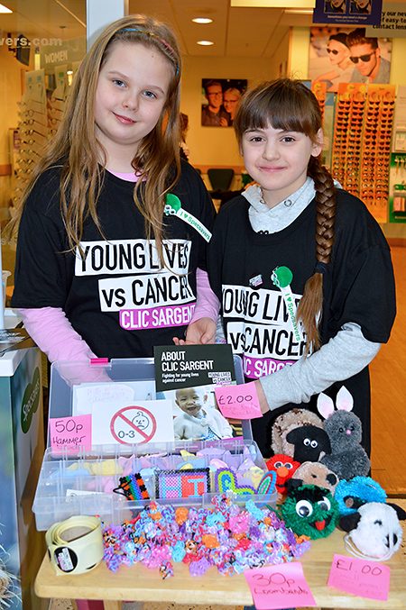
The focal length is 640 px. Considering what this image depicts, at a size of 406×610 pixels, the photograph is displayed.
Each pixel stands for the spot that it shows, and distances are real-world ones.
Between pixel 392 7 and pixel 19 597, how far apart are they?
19.4 ft

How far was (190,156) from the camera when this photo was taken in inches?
427

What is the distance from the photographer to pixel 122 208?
1466mm

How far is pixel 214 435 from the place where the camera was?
3.85 ft

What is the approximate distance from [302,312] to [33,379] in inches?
30.6

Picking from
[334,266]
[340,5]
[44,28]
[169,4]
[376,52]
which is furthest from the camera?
[376,52]

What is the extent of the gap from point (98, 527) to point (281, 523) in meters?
0.29

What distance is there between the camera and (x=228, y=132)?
1069 centimetres

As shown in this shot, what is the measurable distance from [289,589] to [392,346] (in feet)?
13.2

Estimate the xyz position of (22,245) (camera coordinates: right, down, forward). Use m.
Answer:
(-0.40, -0.13, 1.41)

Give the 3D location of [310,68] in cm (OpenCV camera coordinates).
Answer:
(130, -285, 771)

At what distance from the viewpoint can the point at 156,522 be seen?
3.34ft

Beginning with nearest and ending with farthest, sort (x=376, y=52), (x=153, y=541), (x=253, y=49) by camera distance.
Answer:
(x=153, y=541), (x=376, y=52), (x=253, y=49)

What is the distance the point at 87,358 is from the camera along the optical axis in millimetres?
1386

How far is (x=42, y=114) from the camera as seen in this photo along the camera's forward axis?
8.41 feet

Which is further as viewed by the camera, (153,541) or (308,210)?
(308,210)

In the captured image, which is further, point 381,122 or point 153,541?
point 381,122

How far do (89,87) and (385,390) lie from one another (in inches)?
118

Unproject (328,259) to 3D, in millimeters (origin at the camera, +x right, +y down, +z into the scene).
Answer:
(271, -97, 1377)

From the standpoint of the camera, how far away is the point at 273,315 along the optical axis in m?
1.44

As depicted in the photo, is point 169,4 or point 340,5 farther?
point 169,4

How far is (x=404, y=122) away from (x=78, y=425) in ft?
24.0

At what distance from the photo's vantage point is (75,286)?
1.46 metres
